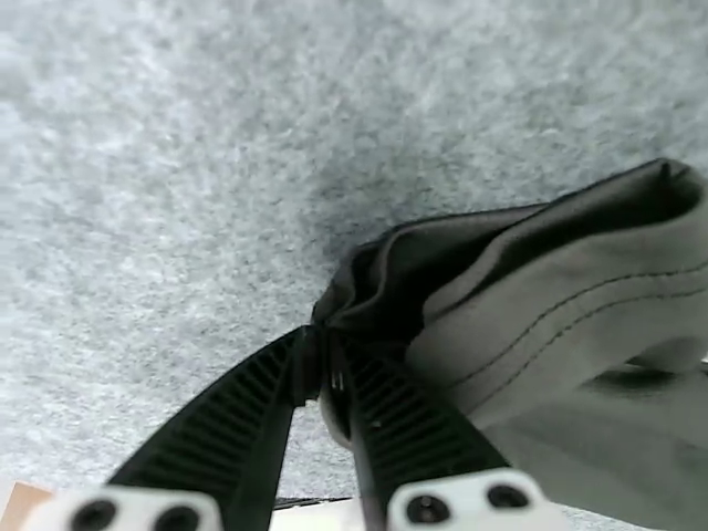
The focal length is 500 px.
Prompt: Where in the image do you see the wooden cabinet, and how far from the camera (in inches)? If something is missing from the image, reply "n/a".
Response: n/a

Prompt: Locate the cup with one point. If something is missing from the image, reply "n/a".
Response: n/a

